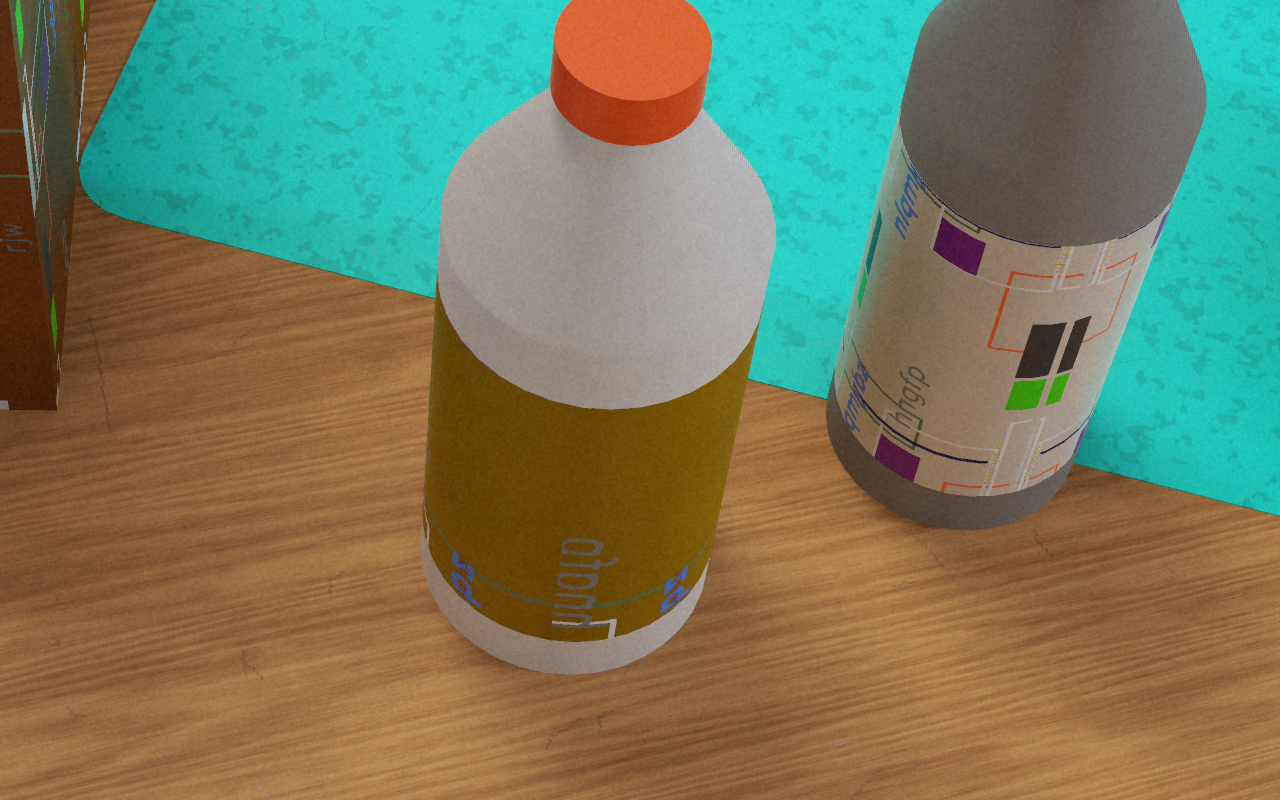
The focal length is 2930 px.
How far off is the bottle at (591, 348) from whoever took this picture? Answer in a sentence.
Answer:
The camera's distance to the bottle at (591, 348) comes out to 577 mm.
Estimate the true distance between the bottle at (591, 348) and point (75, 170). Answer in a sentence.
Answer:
The distance from the bottle at (591, 348) to point (75, 170) is 222 mm.
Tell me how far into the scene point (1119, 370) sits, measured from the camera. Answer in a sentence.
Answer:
The estimated depth of point (1119, 370) from the camera is 745 mm.
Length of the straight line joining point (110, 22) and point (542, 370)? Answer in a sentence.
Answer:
distance from point (110, 22) to point (542, 370) is roughly 250 mm
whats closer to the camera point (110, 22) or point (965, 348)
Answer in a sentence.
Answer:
In the comparison between point (110, 22) and point (965, 348), the closer to the camera is point (965, 348).
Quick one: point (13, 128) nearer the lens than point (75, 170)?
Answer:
Yep
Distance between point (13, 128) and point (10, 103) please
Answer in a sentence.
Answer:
Going straight from point (13, 128) to point (10, 103) covers 8 mm.
